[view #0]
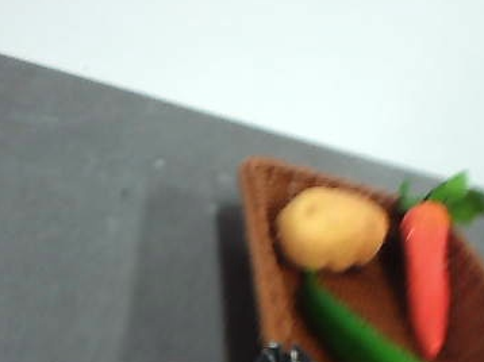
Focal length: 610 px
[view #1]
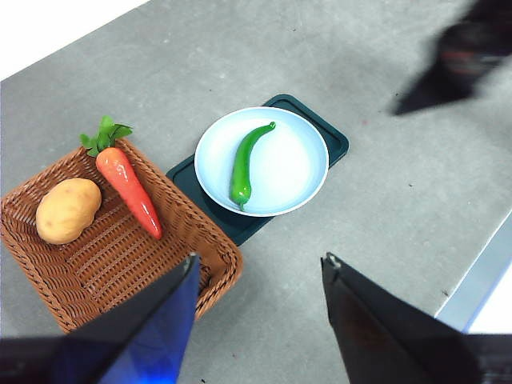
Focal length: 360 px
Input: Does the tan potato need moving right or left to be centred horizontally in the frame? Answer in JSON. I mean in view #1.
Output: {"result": "right"}
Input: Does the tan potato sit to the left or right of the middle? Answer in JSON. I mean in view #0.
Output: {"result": "right"}
